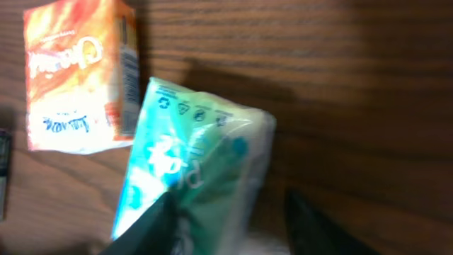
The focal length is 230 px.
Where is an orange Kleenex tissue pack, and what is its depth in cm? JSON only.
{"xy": [82, 63], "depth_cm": 10.3}
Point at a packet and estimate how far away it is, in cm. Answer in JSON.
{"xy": [200, 153], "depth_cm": 7.6}
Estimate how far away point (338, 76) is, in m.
0.095
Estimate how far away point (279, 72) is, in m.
0.103
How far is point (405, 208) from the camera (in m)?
0.086
